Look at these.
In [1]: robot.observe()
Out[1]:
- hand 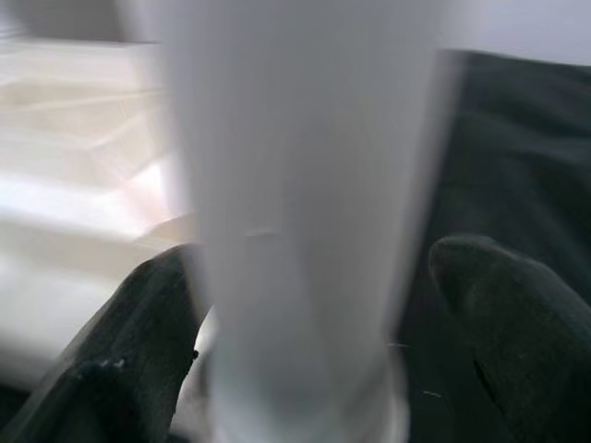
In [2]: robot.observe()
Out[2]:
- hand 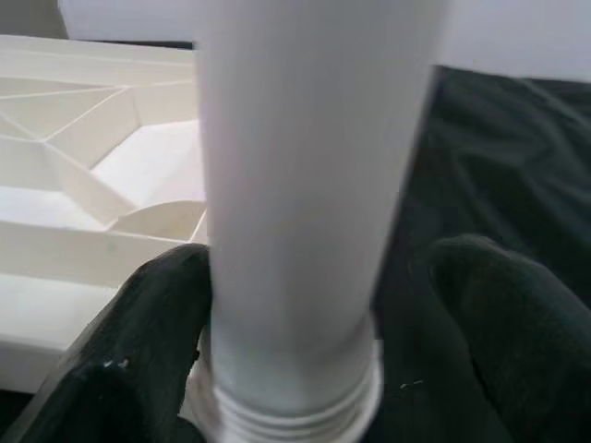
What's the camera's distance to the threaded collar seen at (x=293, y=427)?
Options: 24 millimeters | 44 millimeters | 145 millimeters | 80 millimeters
80 millimeters
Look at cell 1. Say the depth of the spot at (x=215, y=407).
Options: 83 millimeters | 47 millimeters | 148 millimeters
83 millimeters
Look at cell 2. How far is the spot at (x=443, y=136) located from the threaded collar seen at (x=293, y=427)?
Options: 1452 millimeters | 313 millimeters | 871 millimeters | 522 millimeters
313 millimeters
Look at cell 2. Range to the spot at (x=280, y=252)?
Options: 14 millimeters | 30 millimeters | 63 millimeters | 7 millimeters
63 millimeters
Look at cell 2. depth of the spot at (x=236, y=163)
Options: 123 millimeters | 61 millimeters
61 millimeters
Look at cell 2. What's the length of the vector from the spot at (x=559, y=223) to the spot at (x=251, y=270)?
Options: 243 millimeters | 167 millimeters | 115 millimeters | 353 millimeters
243 millimeters
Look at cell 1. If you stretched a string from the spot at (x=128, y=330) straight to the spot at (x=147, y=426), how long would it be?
16 millimeters
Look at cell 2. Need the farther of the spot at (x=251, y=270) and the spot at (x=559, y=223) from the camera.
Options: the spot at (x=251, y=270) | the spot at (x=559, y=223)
the spot at (x=559, y=223)
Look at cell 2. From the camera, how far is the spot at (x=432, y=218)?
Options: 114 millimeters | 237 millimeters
237 millimeters
